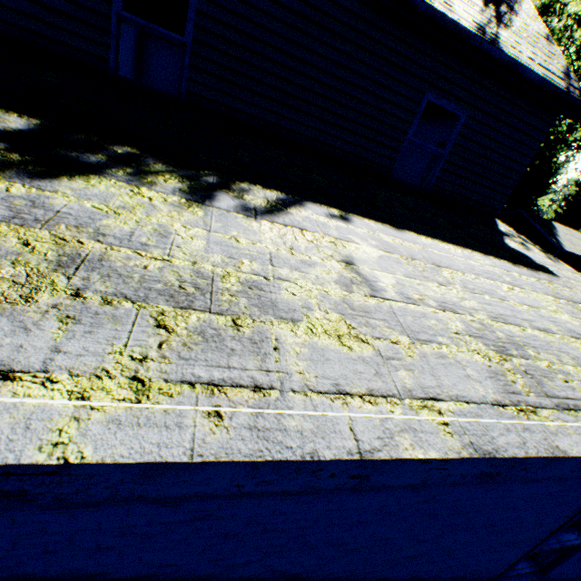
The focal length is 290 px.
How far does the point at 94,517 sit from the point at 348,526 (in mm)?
1285

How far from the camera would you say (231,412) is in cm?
100

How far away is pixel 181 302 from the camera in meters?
1.31

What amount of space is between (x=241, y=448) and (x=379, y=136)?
5.98 meters

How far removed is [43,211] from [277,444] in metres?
1.59

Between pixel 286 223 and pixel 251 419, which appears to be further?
pixel 286 223

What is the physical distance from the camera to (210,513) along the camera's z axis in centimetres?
128

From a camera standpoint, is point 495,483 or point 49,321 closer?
point 49,321

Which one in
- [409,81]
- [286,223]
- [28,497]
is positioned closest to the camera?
[28,497]

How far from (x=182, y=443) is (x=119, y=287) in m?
0.74

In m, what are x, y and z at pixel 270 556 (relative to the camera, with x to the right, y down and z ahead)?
(-0.11, 1.47, 1.61)

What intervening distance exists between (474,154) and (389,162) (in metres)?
1.91

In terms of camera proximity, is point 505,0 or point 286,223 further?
point 505,0

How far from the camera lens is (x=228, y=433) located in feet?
3.09

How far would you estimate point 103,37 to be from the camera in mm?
4070

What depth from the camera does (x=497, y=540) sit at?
7.73 ft

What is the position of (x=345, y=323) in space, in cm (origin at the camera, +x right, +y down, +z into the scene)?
(31, 19, 162)

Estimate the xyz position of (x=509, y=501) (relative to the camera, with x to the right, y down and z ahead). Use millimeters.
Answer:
(1504, 1448, 1993)

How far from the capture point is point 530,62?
5.39 m

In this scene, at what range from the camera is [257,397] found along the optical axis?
3.54ft

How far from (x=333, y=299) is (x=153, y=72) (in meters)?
14.9

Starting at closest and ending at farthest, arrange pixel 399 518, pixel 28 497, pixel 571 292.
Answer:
1. pixel 28 497
2. pixel 399 518
3. pixel 571 292

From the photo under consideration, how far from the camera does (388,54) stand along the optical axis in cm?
489
